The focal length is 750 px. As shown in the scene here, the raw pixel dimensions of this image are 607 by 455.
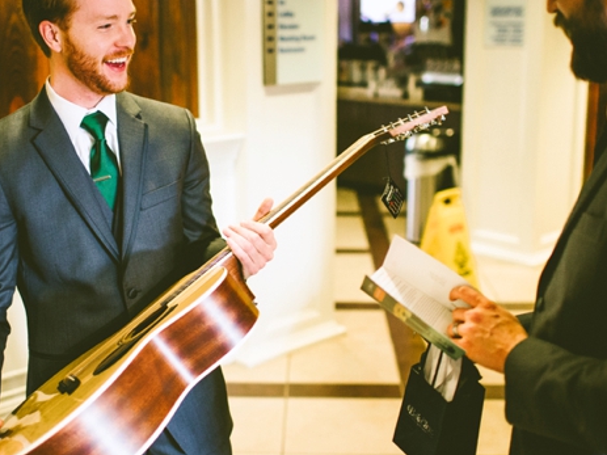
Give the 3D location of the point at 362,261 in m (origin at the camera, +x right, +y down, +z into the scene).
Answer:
(0.41, 0.24, 5.27)

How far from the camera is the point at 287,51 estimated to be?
346cm

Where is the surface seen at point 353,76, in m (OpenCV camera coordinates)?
(0.52, -1.57, 7.79)

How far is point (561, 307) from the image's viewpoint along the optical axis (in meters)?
1.11

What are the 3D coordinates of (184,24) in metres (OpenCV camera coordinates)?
(-0.55, -0.94, 3.39)

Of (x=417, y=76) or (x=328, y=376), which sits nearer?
(x=328, y=376)

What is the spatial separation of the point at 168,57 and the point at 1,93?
81 centimetres

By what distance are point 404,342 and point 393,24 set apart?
4.71 meters

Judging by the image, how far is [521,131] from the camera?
5.05 m

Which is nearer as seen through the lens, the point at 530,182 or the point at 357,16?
the point at 530,182

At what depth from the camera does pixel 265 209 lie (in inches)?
62.8

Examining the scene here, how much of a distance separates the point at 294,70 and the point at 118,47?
2.06m

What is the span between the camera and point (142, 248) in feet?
4.98

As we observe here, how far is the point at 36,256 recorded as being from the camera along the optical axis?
1.48 meters

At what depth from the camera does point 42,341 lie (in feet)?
4.94

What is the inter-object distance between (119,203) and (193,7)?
6.94 ft

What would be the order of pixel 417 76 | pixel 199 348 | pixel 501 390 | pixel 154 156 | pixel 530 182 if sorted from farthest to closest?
pixel 417 76 → pixel 530 182 → pixel 501 390 → pixel 154 156 → pixel 199 348

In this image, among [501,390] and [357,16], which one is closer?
[501,390]

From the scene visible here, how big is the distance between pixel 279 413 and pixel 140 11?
1.84m

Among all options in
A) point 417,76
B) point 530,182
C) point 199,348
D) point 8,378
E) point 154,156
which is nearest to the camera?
point 199,348

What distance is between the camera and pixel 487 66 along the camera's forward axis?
513 centimetres

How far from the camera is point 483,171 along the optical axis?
17.4 feet

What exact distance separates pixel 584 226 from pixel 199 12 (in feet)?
8.75
